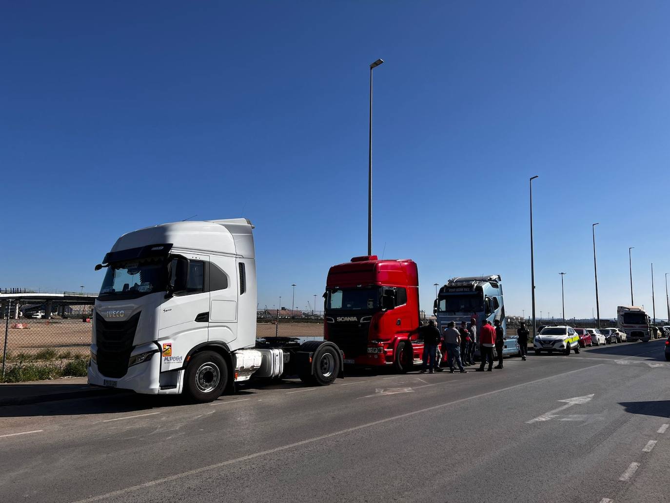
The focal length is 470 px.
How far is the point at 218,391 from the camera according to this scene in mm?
9500

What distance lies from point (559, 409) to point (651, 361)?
1621 cm

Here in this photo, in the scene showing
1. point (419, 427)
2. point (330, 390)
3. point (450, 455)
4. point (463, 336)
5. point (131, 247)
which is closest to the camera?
point (450, 455)

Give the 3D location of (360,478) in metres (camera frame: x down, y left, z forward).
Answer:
(2.33, -0.26, 4.86)

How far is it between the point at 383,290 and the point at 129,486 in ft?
33.6

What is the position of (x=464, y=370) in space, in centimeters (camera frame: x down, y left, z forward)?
(409, -447, 1638)

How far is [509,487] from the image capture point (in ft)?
15.3

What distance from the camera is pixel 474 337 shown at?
18.1m

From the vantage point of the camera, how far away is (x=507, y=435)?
6.73m

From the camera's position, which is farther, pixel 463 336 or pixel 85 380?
pixel 463 336

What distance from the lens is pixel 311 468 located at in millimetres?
5184

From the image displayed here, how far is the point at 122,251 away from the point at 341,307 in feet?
23.0

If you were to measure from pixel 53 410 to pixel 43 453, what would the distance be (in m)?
3.43

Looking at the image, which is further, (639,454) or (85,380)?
(85,380)

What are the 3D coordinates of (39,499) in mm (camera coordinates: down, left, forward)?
(2256, 2694, 4320)

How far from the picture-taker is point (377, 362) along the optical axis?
13.7 meters

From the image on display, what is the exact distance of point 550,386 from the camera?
1198 centimetres

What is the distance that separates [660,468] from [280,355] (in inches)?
302

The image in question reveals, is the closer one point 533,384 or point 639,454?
point 639,454

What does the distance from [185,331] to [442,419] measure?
16.0 feet

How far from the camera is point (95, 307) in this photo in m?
9.21

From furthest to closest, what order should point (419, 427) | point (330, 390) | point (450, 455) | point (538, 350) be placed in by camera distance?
1. point (538, 350)
2. point (330, 390)
3. point (419, 427)
4. point (450, 455)

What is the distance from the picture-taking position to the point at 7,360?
15383mm
